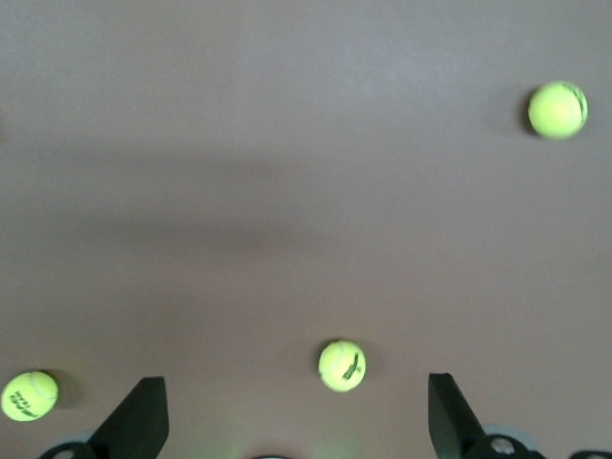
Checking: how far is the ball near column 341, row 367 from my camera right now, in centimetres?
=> 62.2 centimetres.
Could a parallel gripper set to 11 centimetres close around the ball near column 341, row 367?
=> Yes.
